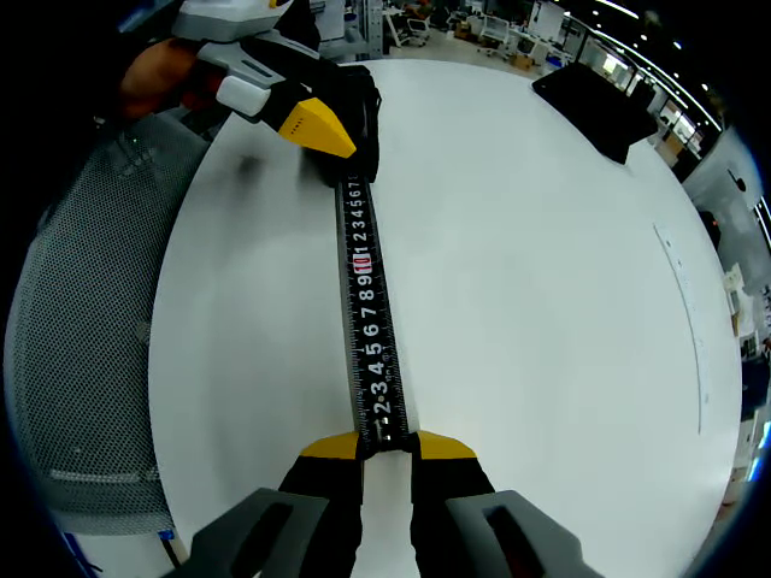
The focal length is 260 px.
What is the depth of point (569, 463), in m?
0.117
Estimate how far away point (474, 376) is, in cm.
13.8
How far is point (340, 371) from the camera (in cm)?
13.9
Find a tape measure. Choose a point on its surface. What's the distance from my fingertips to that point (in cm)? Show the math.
Where the fingertips would meet: at (395, 421), depth ≈ 12.5 cm
Tape measure: at (370, 342), depth ≈ 12.2 cm
Forward = object depth - fingertip depth = 12.2 - 12.5 = -0.3 cm
Right of the fingertips ≈ -1.3 cm
Down from the fingertips ≈ -4.4 cm
Total distance = sqrt(forward^2 + right^2 + down^2) = sqrt((-0.3)^2 + (-1.3)^2 + (-4.4)^2) = 4.6 cm
